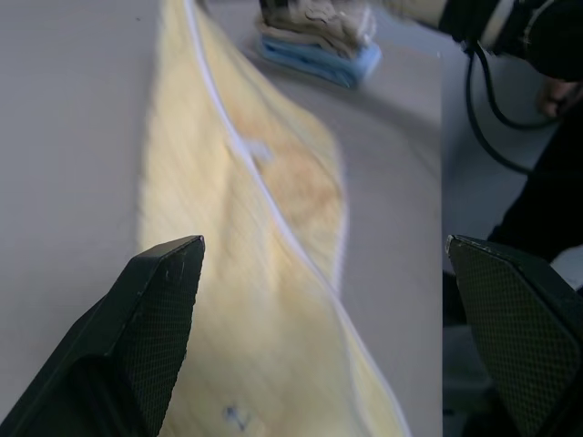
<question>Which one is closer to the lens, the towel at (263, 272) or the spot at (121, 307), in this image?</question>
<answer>The nearer one is the spot at (121, 307).</answer>
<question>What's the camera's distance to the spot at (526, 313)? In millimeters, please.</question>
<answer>68 millimeters, roughly.</answer>
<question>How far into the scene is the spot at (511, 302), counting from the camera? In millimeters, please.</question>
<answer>The depth is 73 millimeters.</answer>
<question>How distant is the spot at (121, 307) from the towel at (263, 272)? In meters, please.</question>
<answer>Best guess: 0.164 meters.</answer>
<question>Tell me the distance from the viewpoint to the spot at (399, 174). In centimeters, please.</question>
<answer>Close to 36.2 centimeters.</answer>
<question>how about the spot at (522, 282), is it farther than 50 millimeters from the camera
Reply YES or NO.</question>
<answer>YES</answer>
